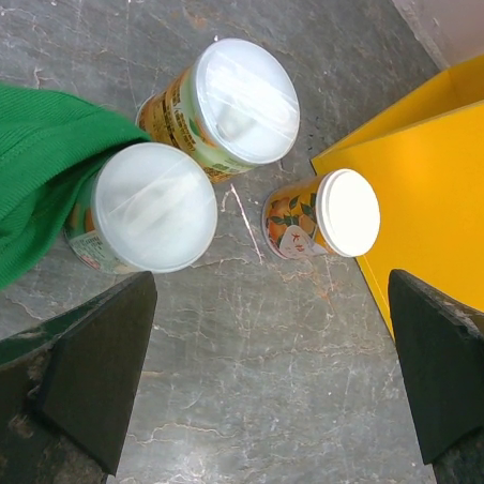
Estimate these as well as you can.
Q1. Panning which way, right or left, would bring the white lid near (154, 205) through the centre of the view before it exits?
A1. left

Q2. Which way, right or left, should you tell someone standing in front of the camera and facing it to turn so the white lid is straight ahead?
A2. right

